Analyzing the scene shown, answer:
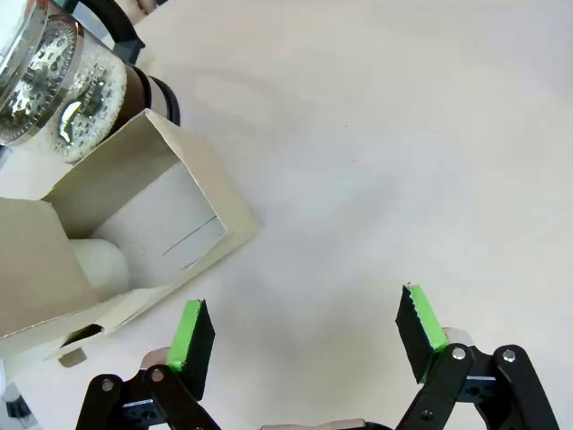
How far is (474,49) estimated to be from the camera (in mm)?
228

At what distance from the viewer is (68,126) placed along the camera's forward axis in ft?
0.474

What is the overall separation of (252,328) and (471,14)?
33.5 cm

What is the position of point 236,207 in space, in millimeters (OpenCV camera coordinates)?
(-31, -5, 203)

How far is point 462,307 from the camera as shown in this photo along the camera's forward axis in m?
0.217

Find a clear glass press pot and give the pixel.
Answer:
(51, 79)

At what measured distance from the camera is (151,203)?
0.829 feet

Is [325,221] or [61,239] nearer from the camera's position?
[61,239]

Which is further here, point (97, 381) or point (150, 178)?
point (150, 178)

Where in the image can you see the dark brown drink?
(134, 92)

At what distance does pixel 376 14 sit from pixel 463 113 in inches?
4.44

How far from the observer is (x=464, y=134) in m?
0.226

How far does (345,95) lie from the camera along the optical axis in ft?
0.786

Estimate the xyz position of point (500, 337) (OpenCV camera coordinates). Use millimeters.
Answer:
(171, 97, 210)

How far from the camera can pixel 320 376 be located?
22.7cm

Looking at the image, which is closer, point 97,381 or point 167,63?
point 97,381

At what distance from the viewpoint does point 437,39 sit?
23.3cm

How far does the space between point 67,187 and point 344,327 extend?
212 mm

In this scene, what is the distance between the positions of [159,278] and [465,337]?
0.223 m
